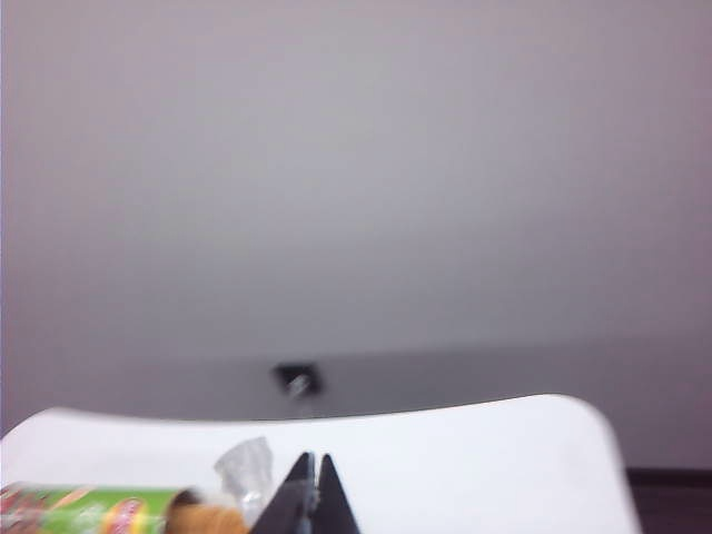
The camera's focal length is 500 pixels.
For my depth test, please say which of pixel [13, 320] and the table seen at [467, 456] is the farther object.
pixel [13, 320]

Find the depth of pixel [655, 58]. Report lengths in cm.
approx. 58.8 centimeters

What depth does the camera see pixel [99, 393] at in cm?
approx. 121.4 centimeters

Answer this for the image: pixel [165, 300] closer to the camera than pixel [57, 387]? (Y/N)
Y

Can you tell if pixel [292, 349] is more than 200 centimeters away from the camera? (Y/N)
N

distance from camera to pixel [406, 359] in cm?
approx. 97.3 centimeters

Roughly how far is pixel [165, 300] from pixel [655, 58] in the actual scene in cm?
approx. 87.0 centimeters

